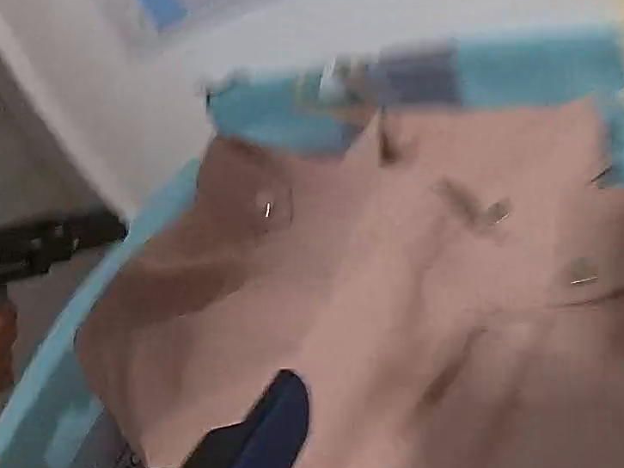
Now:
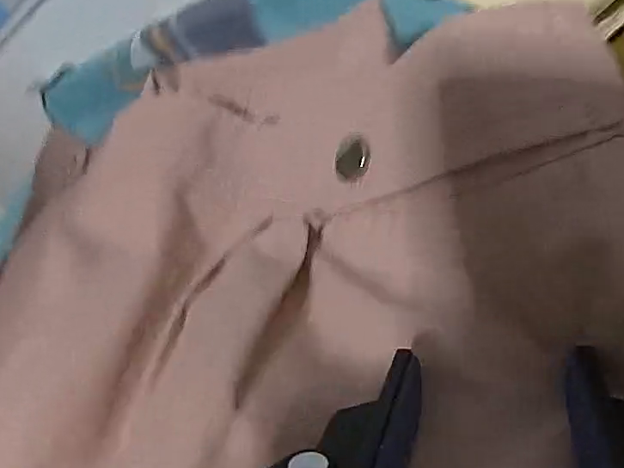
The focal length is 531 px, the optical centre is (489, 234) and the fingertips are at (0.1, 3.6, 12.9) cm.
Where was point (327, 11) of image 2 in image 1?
[530, 93]
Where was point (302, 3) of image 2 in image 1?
[505, 79]
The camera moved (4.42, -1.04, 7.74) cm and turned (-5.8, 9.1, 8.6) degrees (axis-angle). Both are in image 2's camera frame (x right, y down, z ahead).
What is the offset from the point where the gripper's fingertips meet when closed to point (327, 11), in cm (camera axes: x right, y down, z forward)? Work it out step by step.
In image 1: (530, 93)
Lens distortion: too large to triangulate
Estimated depth ≈ 27.3 cm
Right of the camera ≈ -9.2 cm
Down from the camera ≈ -12.7 cm
Offset = (right, down, depth) - fingertips = (-9.2, -12.7, 27.3) - (0.1, 3.6, 12.9) = (-9.3, -16.3, 14.4) cm
Between the fingers? no
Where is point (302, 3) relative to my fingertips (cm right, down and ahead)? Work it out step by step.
In image 1: (505, 79)
Lens distortion: too large to triangulate
Estimated depth ≈ 27.9 cm
Right of the camera ≈ -11.1 cm
Down from the camera ≈ -13.6 cm
Offset = (right, down, depth) - fingertips = (-11.1, -13.6, 27.9) - (0.1, 3.6, 12.9) = (-11.2, -17.2, 15.0) cm
Between the fingers? no
